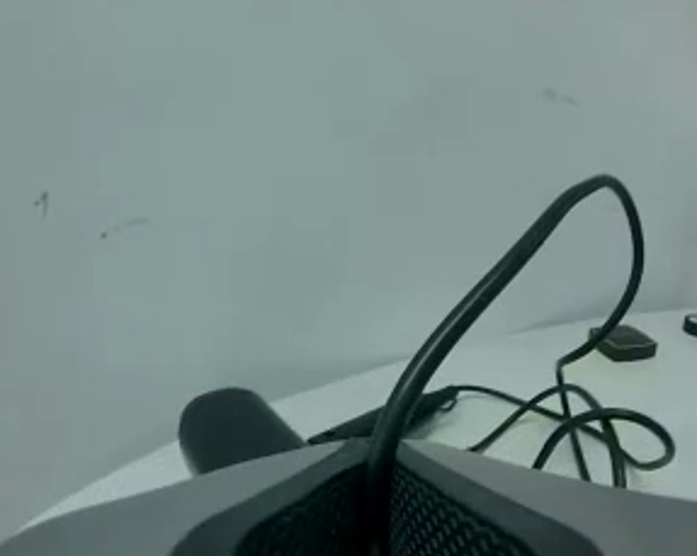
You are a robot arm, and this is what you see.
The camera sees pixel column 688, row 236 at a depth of 21.9 inches.
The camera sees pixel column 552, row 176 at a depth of 16.7 inches.
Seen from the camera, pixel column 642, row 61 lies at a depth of 16.9 inches.
